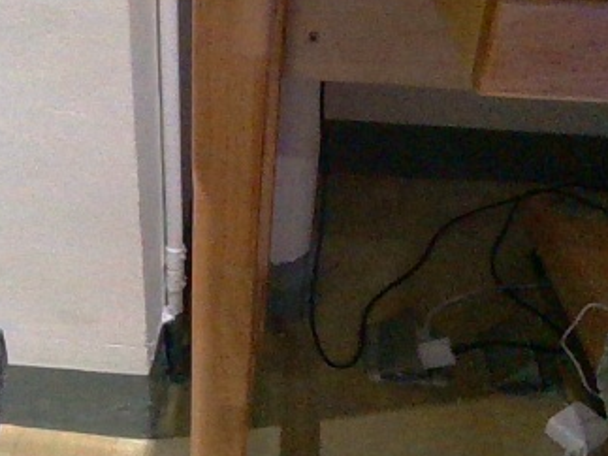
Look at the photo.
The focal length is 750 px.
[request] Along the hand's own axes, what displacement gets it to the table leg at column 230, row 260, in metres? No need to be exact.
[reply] left by 0.01; down by 0.18; forward by 0.28
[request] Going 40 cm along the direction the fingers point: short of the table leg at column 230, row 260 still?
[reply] No.
